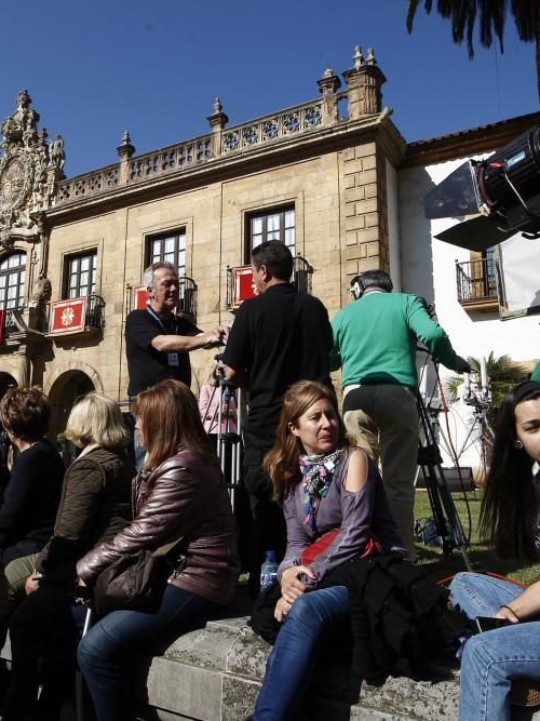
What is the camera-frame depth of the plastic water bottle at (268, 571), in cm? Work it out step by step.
Edge pixels: (269, 549), (263, 592)
Physical size parallel to the image plane ≈ 21.4 cm
Size in the image = √((269 - 263)² + (592 - 549)²) = 43 px
Focal length ≈ 640 px
Depth = focal length · physical size / size in the image = 640 · 21.4 / 43 = 318.5 cm
